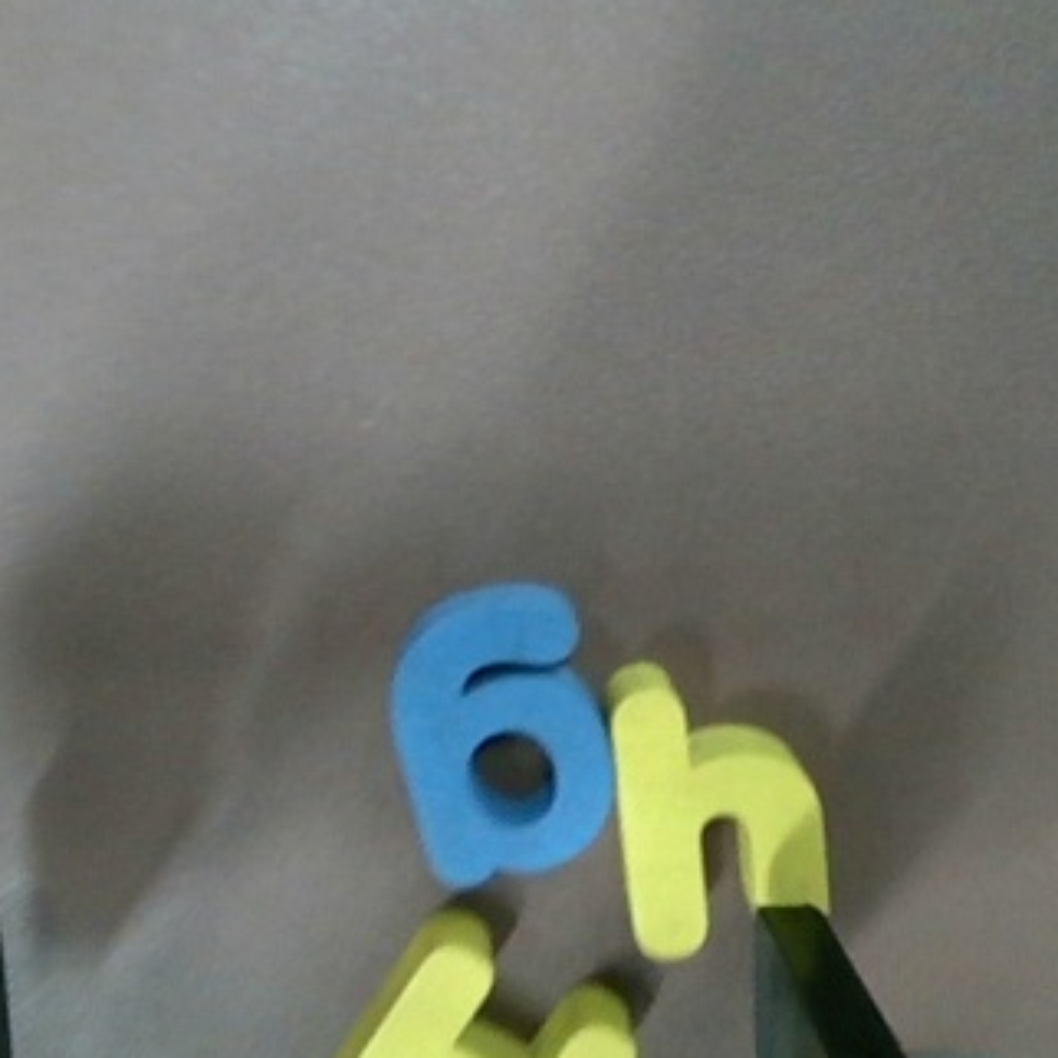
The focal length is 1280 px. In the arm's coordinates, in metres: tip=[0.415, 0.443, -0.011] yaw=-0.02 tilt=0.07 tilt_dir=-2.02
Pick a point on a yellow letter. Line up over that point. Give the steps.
Yellow letter: pixel (418, 1049)
Where the gripper would land: (383, 927)
Error right in the picture ≈ 0.006 m
Error up in the picture ≈ -0.005 m
Picture right, in the arm's axes = (cos(yaw), sin(yaw)) = (cos(-0.02), sin(-0.02)) = (1.000, -0.020)
Picture up, in the arm's axes = (-sin(yaw), cos(yaw)) = (0.020, 1.000)
Move = error right × picture right + error up × picture up = 0.006 × (1.000, -0.020) + (-0.005) × (0.020, 1.000) = (0.006, -0.005) m
Target = tip + move = (0.415, 0.443) + (0.006, -0.005) = (0.421, 0.438) m
Length of the move = √(0.006² + (-0.005)²) = 0.008 m
Lined up already (within 0.02 m)? 0.008 < 0.02, so yes
